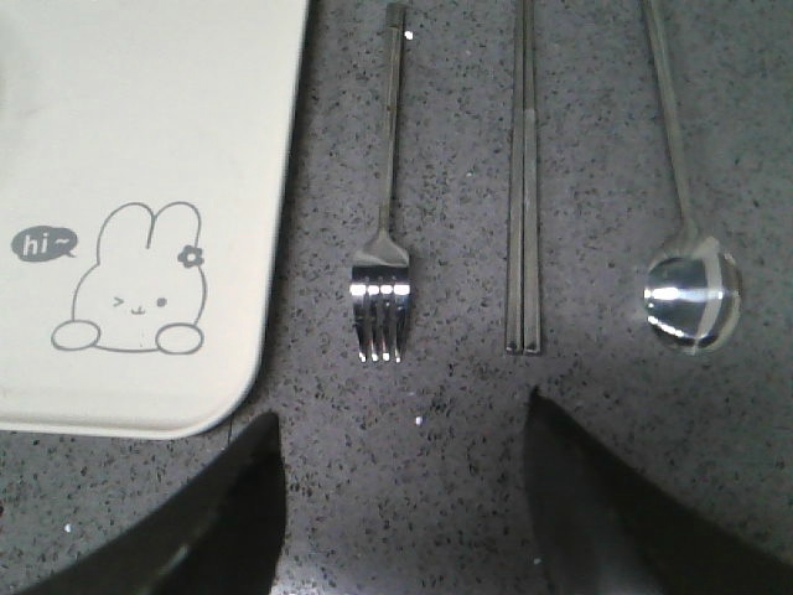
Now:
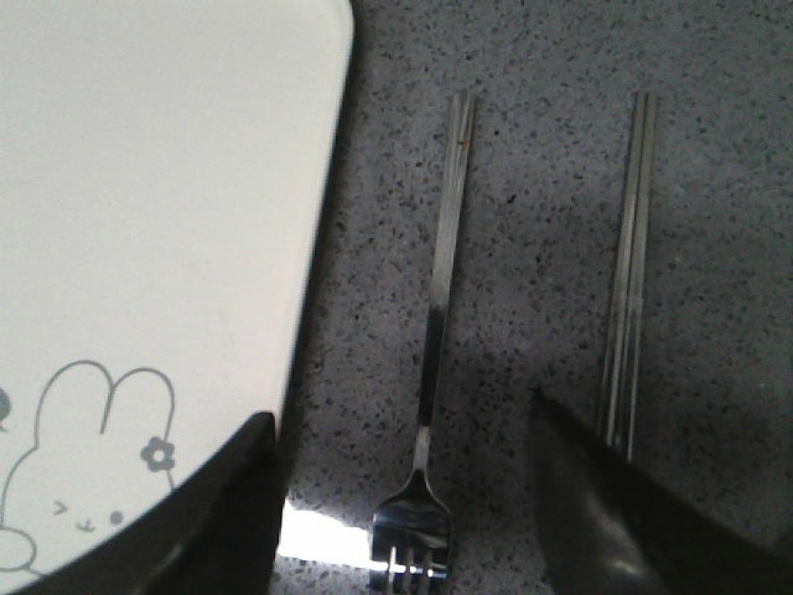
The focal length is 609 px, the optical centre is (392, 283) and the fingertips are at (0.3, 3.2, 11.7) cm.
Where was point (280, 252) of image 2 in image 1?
[271, 117]
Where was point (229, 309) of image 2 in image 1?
[236, 157]
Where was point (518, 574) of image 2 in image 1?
[465, 303]
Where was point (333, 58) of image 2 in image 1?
out of view
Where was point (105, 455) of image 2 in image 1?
[151, 262]
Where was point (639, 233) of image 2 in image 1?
[528, 70]
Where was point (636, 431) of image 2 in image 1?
[541, 200]
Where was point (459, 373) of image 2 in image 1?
[409, 180]
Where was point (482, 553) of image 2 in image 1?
[436, 292]
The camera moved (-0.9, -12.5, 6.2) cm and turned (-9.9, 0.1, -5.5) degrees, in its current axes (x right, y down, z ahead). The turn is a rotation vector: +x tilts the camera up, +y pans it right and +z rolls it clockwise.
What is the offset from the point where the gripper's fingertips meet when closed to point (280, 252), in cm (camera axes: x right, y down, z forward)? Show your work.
Match in image 1: (271, 117)
Lens distortion: small
Without the rotation = (271, 117) rotated by (9.9, -0.1, 5.5) degrees = (285, -15)
Disparity in y = -15 - 252 = -267 px
Pixels from centre = -15 - 283 = -298 px
Depth = (focal length * move down - pixels from centre * move ahead) / disparity = (609 * (-12.5) - (-298) * 6.2) / (-267) = (-7612.5 - (-1847.6)) / (-267) = -5764.9 / (-267) = 21.6 cm
Right of the camera = (x - centre x) * depth / focal length = (280 - 392) * 21.6 / 609 = -4.0 cm
Down from the camera = (y - centre y) * depth / focal length = (252 - 283) * 21.6 / 609 = -1.1 cm
From the fingertips = (right, down, depth) - fingertips = (-4.0, -1.1, 21.6) - (0.3, 3.2, 11.7) = (-4.3, -4.3, 9.9) cm
Would closing now pinch that exact spot? no
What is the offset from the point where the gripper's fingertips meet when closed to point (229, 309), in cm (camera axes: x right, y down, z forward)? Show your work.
Match in image 1: (236, 157)
Lens distortion: small
Without the rotation = (236, 157) rotated by (9.9, -0.1, 5.5) degrees = (245, 26)
Disparity in y = 26 - 309 = -283 px
Pixels from centre = 26 - 283 = -257 px
Depth = (focal length * move down - pixels from centre * move ahead) / disparity = (609 * (-12.5) - (-257) * 6.2) / (-283) = (-7612.5 - (-1593.4)) / (-283) = -6019.1 / (-283) = 21.3 cm
Right of the camera = (x - centre x) * depth / focal length = (229 - 392) * 21.3 / 609 = -5.7 cm
Down from the camera = (y - centre y) * depth / focal length = (309 - 283) * 21.3 / 609 = 0.9 cm
From the fingertips = (right, down, depth) - fingertips = (-5.7, 0.9, 21.3) - (0.3, 3.2, 11.7) = (-6.0, -2.3, 9.6) cm
Would closing now pinch that exact spot? no
